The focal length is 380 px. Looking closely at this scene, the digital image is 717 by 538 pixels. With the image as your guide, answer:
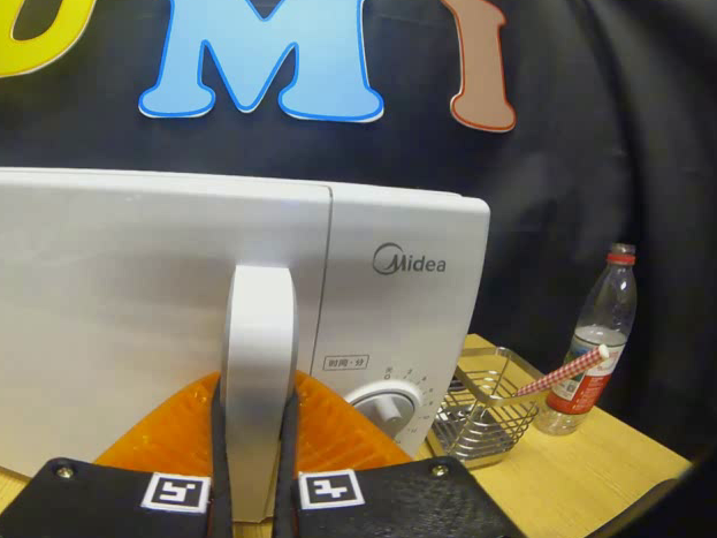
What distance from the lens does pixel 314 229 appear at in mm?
129

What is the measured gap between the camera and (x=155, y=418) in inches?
3.62

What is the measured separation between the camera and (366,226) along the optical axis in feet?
0.443

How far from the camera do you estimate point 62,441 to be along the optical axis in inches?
4.84

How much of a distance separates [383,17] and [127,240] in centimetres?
57.5

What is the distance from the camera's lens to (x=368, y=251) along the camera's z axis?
138mm

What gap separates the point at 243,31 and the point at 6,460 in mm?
610

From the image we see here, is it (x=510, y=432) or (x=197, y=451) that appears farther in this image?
(x=510, y=432)

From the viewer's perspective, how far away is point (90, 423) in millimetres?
124

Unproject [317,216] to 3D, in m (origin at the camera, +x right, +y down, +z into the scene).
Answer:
(-0.014, -0.021, 0.129)

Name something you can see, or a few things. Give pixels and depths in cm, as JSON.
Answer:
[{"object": "microwave", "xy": [106, 305], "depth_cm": 11.4}]

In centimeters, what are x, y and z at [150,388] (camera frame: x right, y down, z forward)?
(-7.8, 5.8, 12.7)

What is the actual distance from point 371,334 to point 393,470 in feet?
0.243

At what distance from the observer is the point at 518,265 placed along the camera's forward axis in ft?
2.036

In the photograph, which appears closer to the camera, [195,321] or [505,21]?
[195,321]

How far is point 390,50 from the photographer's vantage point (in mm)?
481

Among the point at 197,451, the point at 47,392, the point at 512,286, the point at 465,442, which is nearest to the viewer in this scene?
the point at 197,451

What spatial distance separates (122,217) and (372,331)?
0.105 meters
